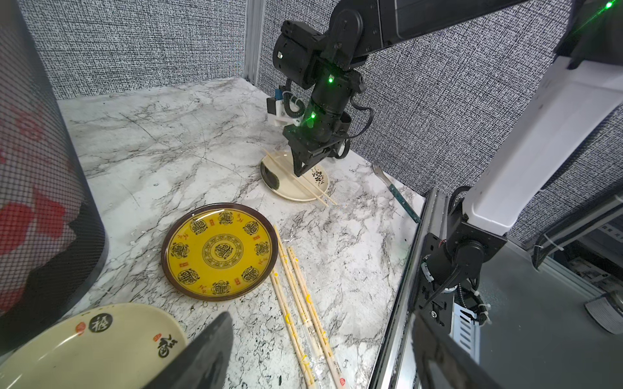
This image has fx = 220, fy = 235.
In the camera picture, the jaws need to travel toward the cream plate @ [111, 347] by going down.
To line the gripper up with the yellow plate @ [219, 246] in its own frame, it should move 14.2 cm left and 11.1 cm down.
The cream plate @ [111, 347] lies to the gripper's left.
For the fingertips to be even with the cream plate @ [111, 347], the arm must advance 6.5 cm.
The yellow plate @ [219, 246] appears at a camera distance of 31.2 cm.
